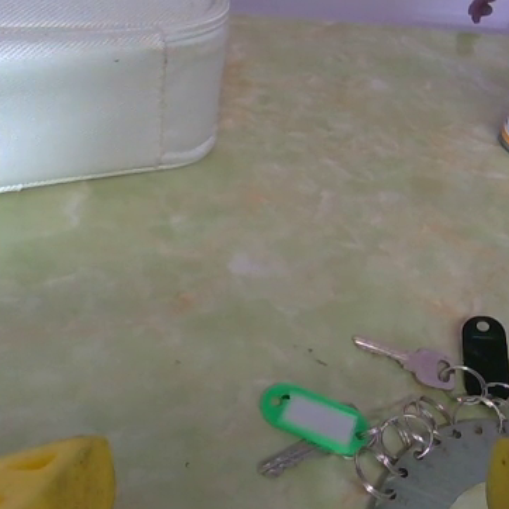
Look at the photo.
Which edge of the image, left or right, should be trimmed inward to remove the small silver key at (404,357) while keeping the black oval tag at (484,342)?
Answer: Left.
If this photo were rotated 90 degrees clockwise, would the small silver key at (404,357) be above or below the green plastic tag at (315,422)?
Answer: Below.
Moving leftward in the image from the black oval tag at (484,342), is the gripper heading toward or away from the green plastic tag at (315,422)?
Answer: Toward.
